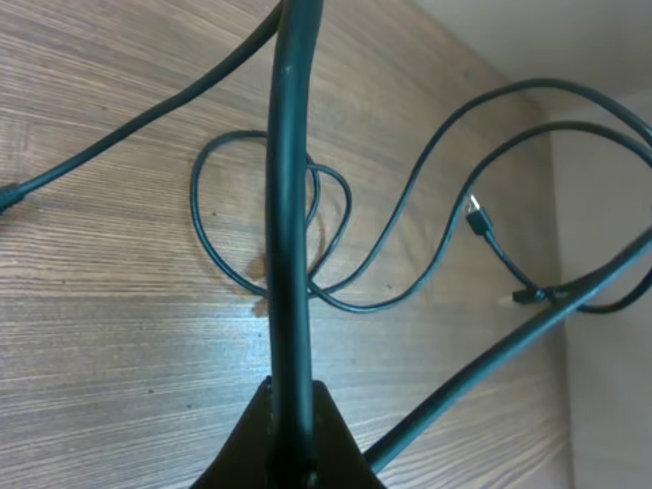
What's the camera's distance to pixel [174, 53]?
319 millimetres
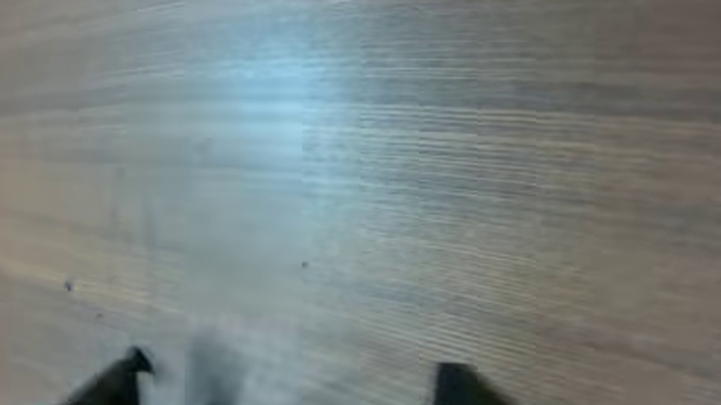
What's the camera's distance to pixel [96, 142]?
418 millimetres
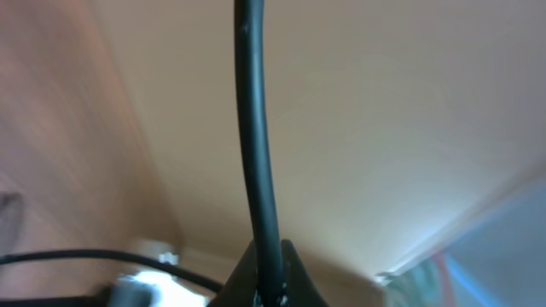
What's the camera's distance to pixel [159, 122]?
558 millimetres
